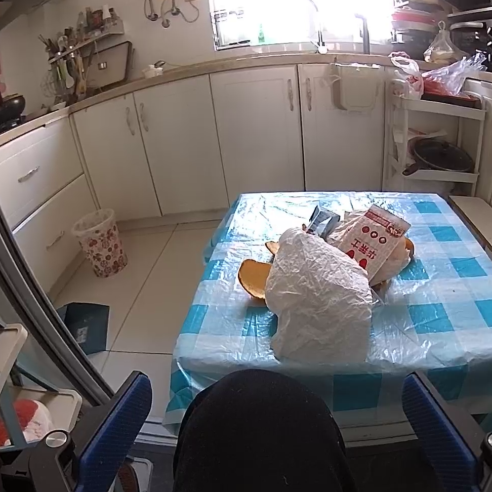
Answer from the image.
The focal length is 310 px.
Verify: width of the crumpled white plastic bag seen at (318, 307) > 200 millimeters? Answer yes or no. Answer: No
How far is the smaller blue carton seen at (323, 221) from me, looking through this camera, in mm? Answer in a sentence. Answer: In this image, the depth of the smaller blue carton seen at (323, 221) is roughly 483 millimeters.
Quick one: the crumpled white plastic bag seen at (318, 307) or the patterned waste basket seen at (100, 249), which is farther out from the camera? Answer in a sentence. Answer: Measured from the camera, the farther of the patterned waste basket seen at (100, 249) and the crumpled white plastic bag seen at (318, 307) is the patterned waste basket.
